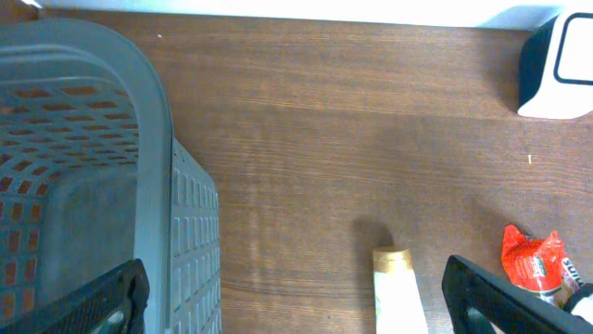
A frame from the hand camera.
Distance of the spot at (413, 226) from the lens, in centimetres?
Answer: approximately 42.3 centimetres
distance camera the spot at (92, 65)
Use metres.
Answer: approximately 0.189 metres
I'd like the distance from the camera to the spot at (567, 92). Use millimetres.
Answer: approximately 388 millimetres
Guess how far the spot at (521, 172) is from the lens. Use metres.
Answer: approximately 0.432 metres
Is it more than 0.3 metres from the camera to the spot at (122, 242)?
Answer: yes
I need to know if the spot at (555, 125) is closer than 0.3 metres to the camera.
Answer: no
